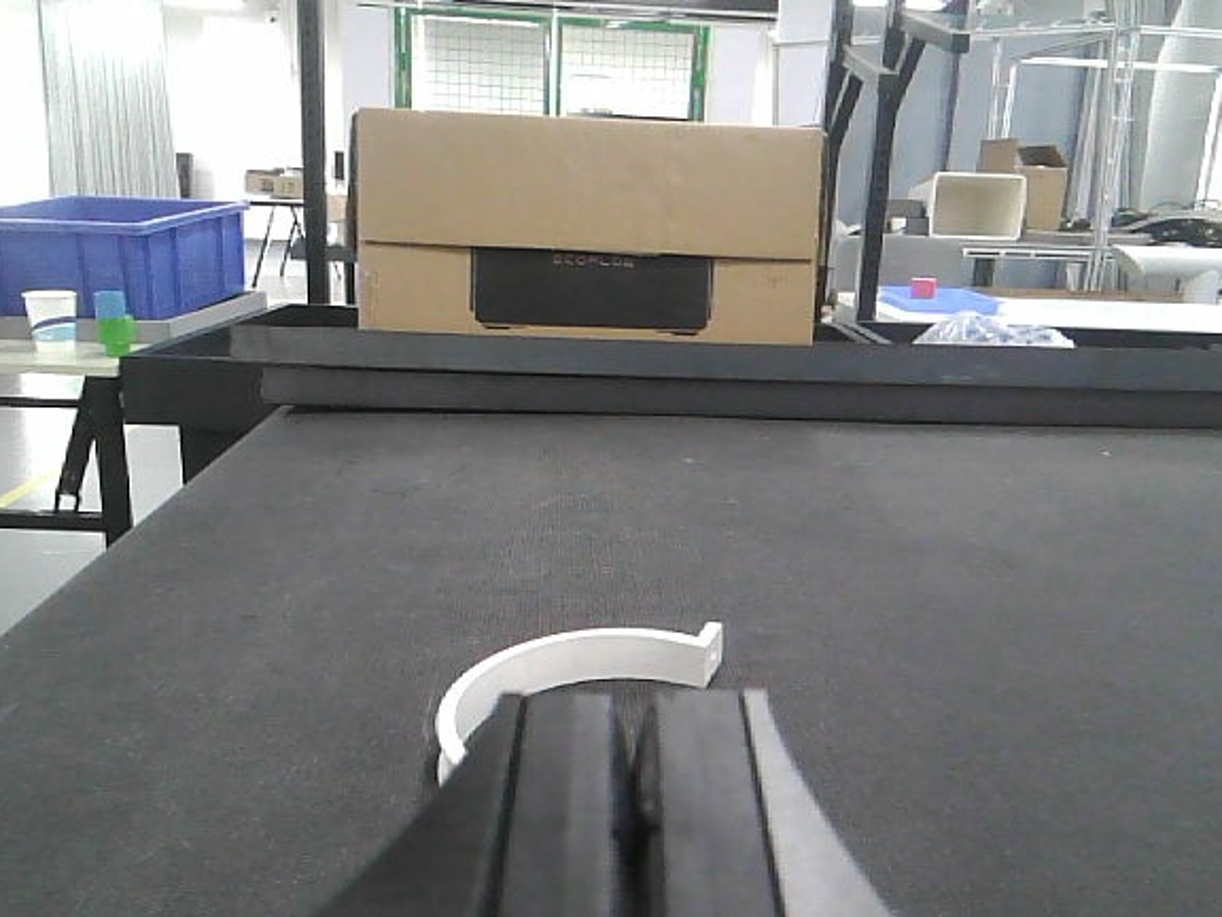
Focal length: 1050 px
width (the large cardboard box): 0.22 m
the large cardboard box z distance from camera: 1.06 m
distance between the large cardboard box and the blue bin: 0.84 m
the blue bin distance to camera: 1.51 m
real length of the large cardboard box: 0.47 m
